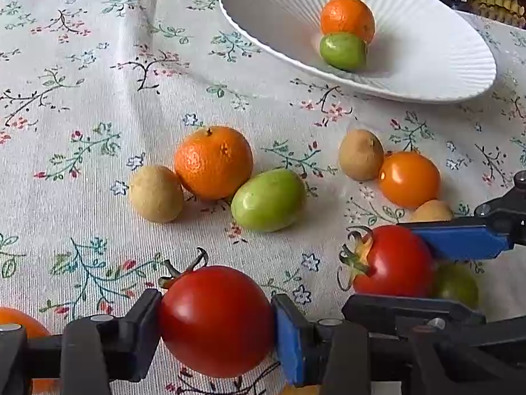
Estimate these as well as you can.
Operator: If something is placed just right of the green fruit @ (268, 202) in the picture, is it on the side of the green fruit @ (268, 202) that faces the orange tomato @ (408, 179)?
Robot: Yes.
Operator: If a portrait-mode effect kept the foreground crisp and blurred the background, which of the large tomato @ (214, 313) or the orange tomato @ (408, 179) would end up blurrier?
Robot: The orange tomato.
Operator: A graduated filter darkens the photo progressively toward its top edge. Which of the large tomato @ (214, 313) or the orange tomato @ (408, 179) gets darkened more?
Robot: The orange tomato.
Operator: Which side of the large tomato @ (214, 313) is the inner side, facing the orange tomato @ (408, 179), in the image, left or right?
Robot: Right.
Operator: With pixel rows counted downward from the top edge, which has the smaller row number, the orange tomato @ (408, 179) or the large tomato @ (214, 313)?
Robot: The orange tomato.
